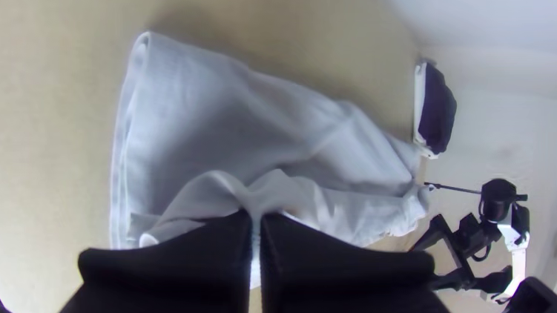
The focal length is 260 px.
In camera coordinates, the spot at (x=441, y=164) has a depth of 149.0 cm.
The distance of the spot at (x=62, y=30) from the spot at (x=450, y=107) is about 84.2 cm.
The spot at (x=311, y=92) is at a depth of 21.0 cm.
